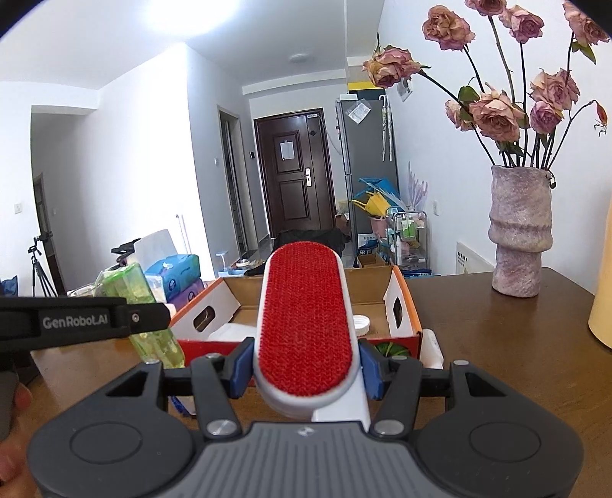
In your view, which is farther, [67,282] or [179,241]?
[67,282]

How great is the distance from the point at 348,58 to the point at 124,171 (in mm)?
3025

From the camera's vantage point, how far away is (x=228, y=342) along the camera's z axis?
11.92 inches

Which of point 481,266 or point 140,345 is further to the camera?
point 481,266

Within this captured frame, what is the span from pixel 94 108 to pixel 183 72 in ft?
4.349

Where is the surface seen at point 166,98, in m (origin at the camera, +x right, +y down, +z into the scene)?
(-1.427, -1.810, 2.211)

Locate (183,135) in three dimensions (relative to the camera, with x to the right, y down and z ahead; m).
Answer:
(-1.215, -1.386, 2.348)

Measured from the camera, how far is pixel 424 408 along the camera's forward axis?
25.5 cm

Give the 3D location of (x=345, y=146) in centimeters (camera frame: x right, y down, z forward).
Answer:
(39.8, -134.9, 272.0)

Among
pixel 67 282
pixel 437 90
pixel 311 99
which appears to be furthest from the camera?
pixel 311 99

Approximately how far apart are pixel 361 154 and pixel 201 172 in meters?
1.655

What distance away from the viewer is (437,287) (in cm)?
52.9

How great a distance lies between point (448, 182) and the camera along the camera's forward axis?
1.390 meters

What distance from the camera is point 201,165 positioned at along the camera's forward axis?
262.0 centimetres

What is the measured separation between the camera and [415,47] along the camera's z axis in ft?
4.158

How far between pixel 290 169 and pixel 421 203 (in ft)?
9.793

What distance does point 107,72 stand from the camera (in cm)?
192.5

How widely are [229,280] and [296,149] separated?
14.239ft

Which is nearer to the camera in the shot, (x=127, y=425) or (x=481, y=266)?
(x=127, y=425)

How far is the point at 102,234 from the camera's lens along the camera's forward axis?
2.811 m

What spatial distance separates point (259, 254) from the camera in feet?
12.627

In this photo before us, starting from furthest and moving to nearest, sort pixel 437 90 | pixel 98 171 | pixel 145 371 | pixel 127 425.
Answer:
pixel 98 171, pixel 437 90, pixel 145 371, pixel 127 425

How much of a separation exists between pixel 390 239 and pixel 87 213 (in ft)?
11.579
